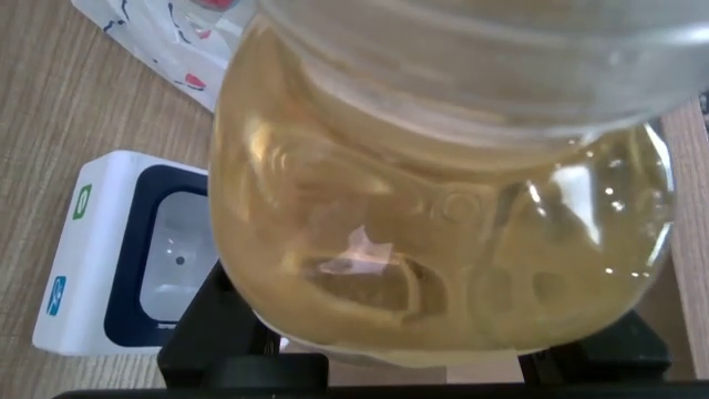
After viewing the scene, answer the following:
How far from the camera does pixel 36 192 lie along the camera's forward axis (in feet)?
0.707

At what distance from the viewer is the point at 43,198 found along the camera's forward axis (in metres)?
0.218

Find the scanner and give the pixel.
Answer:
[134,261]

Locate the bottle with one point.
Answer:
[444, 211]
